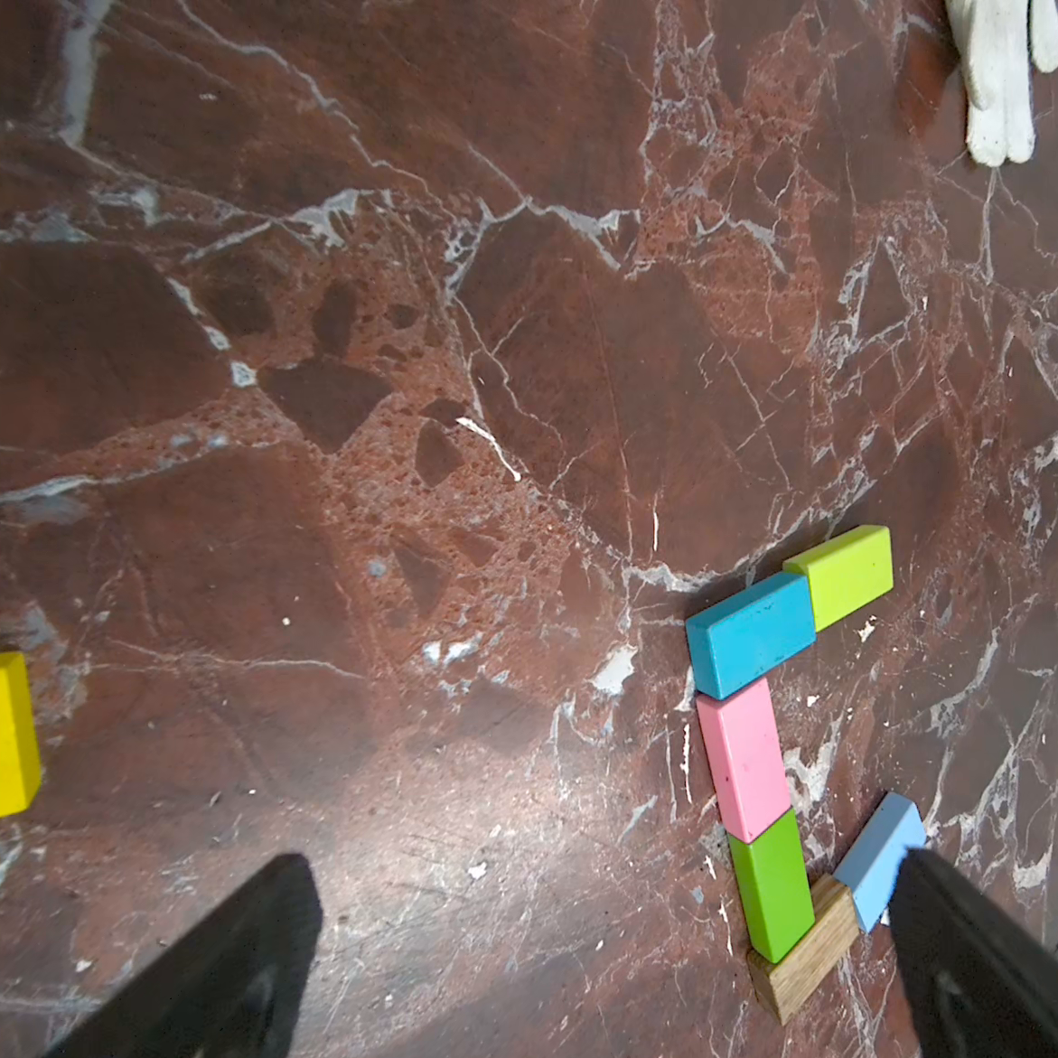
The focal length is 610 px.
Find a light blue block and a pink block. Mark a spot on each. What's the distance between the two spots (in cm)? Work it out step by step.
Light blue block: pixel (749, 634), depth ≈ 24.7 cm
Pink block: pixel (737, 720), depth ≈ 24.7 cm
Difference in the image plane ≈ 3.3 cm
Depth difference = 24.7 - 24.7 = 0.0 cm
Total distance = √(difference in the image plane² + depth difference²) = √(3.3² + 0.0²) = 3.3 cm
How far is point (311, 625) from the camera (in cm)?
17.1
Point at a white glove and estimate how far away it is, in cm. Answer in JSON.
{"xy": [997, 118], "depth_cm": 33.8}
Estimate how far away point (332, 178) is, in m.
0.166
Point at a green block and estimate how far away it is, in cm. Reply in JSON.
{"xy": [767, 860], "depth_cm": 26.2}
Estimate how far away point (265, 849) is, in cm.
16.8
